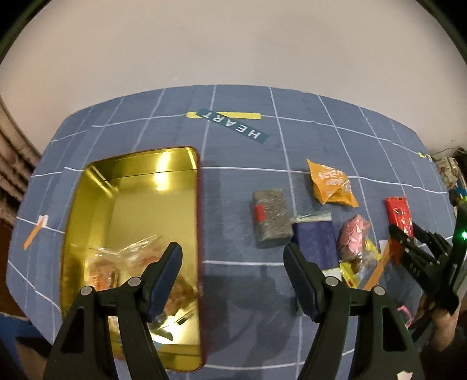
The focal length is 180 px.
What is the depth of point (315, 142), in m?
0.275
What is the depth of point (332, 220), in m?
0.211
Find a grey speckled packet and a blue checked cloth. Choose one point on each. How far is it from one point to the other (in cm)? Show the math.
Grey speckled packet: pixel (273, 224), depth: about 18.3 cm
Blue checked cloth: pixel (258, 339), depth: about 14.7 cm
Difference in the image plane: about 12.4 cm
Depth difference = 18.3 - 14.7 = 3.6 cm
Straight-line distance = sqrt(difference in the image plane^2 + depth difference^2) = sqrt(12.4^2 + 3.6^2) = 12.9 cm
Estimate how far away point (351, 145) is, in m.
0.278
